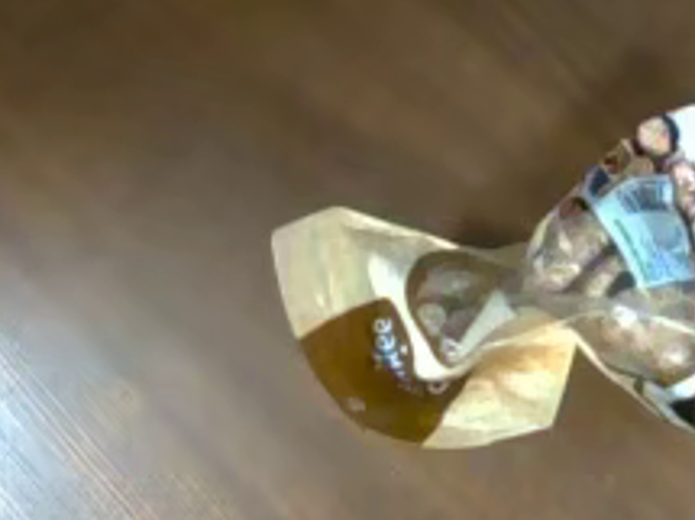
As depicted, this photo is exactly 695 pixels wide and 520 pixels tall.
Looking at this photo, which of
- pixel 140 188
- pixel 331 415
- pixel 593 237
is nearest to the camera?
pixel 593 237

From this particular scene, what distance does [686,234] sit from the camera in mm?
429

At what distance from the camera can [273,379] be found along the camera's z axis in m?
0.503

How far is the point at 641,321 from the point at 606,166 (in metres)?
0.070

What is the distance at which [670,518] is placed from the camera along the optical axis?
45.1cm

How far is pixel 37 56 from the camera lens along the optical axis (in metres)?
0.564

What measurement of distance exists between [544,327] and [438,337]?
0.045 m

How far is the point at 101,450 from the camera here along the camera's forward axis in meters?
0.515

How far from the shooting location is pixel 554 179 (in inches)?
19.32

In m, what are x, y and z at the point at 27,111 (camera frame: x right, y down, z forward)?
(-0.164, -0.077, 0.559)

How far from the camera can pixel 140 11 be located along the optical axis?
0.556 meters

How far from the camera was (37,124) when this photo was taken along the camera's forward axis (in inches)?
21.90

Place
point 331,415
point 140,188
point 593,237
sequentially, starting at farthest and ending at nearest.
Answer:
1. point 140,188
2. point 331,415
3. point 593,237

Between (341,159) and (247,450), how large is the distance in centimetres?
14.5

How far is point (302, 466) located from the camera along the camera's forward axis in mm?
492

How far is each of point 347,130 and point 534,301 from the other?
13.8 centimetres

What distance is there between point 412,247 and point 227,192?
0.118 meters

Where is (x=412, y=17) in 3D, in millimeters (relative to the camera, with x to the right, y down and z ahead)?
(33, -121, 522)

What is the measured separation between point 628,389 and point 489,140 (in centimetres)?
14.2

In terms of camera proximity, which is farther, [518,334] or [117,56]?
[117,56]

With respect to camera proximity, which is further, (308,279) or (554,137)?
(554,137)

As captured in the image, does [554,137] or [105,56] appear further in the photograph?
[105,56]

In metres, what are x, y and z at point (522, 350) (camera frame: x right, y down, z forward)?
(0.074, 0.038, 0.436)
